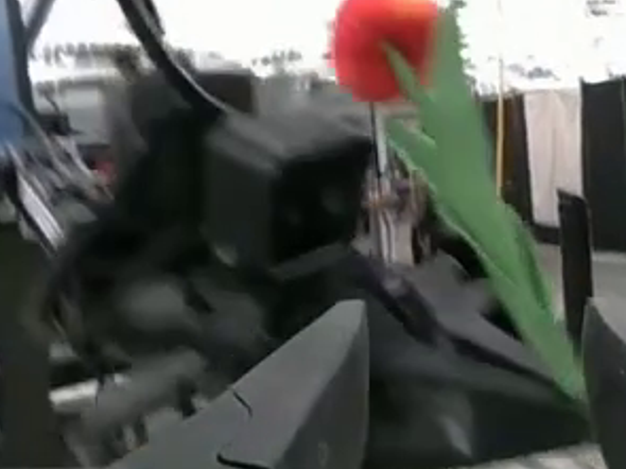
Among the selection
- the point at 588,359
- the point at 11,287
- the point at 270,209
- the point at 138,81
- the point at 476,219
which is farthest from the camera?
the point at 11,287

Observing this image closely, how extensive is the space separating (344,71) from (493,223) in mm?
59

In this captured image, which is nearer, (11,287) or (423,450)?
(423,450)

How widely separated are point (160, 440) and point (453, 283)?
0.17 meters

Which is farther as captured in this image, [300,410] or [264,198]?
[264,198]

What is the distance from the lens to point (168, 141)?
0.889 ft

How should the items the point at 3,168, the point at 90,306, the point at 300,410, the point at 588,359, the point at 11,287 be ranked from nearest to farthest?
the point at 300,410, the point at 588,359, the point at 90,306, the point at 3,168, the point at 11,287

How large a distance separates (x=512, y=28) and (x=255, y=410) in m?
5.50

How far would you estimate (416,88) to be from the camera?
178 millimetres

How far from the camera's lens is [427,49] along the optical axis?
17.6cm

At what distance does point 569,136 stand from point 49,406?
5887 millimetres

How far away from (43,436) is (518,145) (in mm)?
5948

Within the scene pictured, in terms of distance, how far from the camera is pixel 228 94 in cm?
27.9

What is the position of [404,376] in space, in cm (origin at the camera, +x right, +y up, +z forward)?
(2.7, -4.1, 19.5)

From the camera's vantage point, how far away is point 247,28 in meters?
4.59

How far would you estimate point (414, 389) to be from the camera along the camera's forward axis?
0.19 meters

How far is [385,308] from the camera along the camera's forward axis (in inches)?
8.92

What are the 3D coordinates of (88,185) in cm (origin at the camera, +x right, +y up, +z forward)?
(-13.3, 3.0, 43.6)

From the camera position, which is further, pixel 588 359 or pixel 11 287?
pixel 11 287

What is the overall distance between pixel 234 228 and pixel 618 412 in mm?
172

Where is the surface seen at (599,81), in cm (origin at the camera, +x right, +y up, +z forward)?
(244.9, 130.7, 555.3)

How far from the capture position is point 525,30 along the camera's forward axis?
5.11 meters

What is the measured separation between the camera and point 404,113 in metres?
0.19
